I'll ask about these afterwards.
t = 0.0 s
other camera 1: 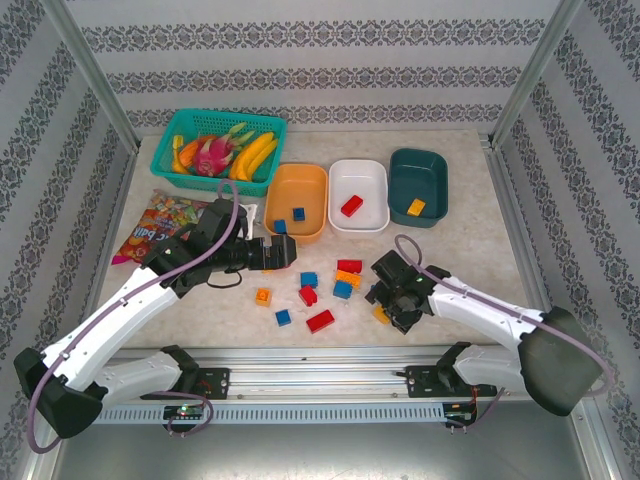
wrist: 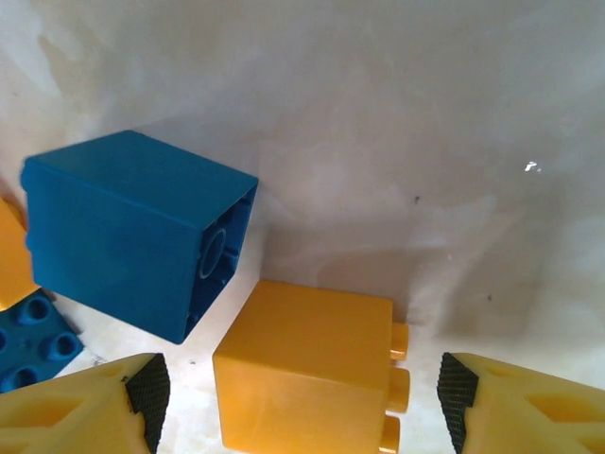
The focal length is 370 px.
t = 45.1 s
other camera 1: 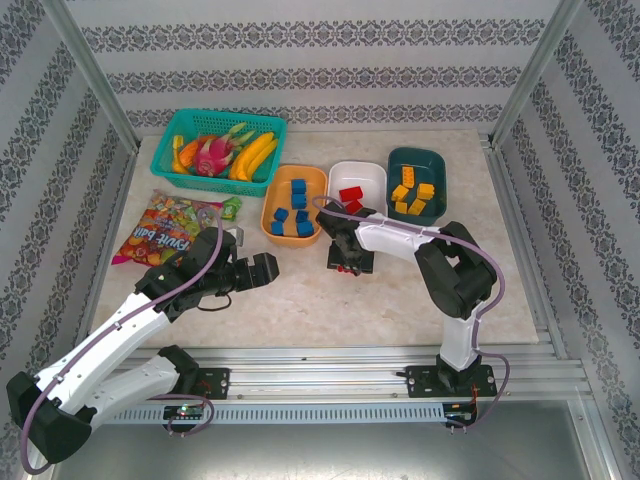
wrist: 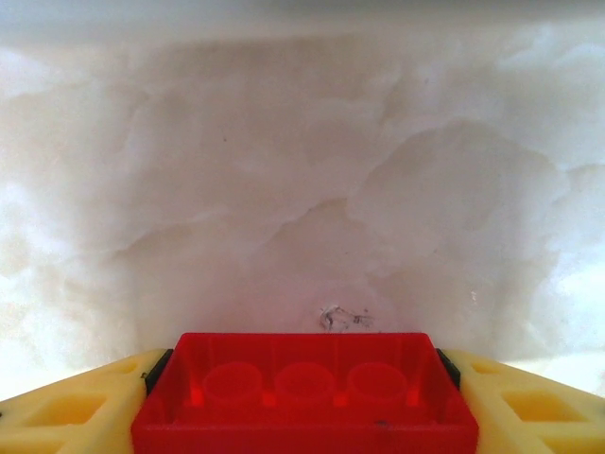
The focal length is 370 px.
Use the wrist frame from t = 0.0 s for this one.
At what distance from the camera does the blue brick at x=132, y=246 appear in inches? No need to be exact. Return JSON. {"value_in": 3}
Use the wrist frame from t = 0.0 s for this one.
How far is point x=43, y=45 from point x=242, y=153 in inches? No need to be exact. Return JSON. {"value_in": 2}
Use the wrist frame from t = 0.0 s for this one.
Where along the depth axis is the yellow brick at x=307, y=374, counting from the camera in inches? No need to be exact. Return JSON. {"value_in": 3}
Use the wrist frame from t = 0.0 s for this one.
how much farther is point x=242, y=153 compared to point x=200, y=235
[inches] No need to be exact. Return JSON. {"value_in": 1}
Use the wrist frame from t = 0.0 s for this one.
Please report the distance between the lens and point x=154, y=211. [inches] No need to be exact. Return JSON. {"value_in": 3}
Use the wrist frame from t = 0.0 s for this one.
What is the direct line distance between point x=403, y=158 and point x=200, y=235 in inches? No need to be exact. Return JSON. {"value_in": 2}
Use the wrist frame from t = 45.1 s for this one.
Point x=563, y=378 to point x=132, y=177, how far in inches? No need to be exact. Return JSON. {"value_in": 5}
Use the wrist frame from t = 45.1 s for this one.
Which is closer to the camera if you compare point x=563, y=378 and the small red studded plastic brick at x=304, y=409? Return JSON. {"value": "small red studded plastic brick at x=304, y=409"}
